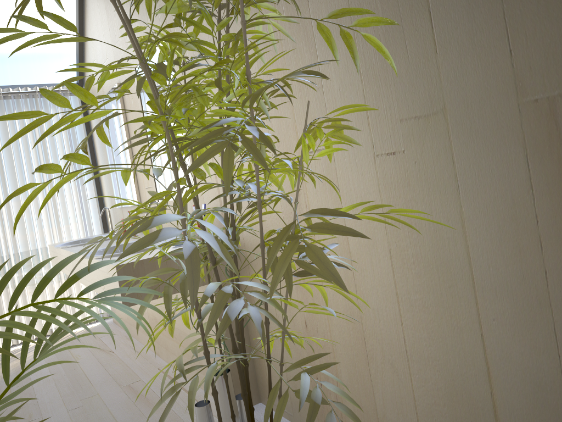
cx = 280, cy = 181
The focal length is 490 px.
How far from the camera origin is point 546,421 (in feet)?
3.44

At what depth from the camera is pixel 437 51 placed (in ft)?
3.74

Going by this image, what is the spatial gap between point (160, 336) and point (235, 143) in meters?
2.16

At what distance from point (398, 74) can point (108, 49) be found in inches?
112

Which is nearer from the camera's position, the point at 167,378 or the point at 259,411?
the point at 259,411

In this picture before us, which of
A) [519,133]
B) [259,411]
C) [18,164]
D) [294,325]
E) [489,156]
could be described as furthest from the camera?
[18,164]

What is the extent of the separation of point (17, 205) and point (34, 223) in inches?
7.8

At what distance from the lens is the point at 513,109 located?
1005 mm

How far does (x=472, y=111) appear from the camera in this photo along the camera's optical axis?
1.09m

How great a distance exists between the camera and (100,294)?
859 millimetres

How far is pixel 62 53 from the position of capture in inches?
534

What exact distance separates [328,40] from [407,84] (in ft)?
1.33

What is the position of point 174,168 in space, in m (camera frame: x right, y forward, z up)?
(-0.20, 0.89, 0.02)

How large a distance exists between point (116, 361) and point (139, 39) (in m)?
2.68

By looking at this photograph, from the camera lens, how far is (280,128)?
176cm

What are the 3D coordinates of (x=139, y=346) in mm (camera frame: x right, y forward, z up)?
(-995, 3406, -1157)

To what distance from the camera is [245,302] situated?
223 centimetres

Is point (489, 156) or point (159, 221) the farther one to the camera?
point (489, 156)

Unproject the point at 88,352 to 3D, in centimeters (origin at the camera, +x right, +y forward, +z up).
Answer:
(-138, 348, -122)

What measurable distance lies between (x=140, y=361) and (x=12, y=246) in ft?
5.53

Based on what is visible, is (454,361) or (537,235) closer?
(537,235)

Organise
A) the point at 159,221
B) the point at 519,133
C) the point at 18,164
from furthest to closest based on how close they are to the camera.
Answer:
the point at 18,164
the point at 519,133
the point at 159,221

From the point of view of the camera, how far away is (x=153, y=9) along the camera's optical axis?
265 cm
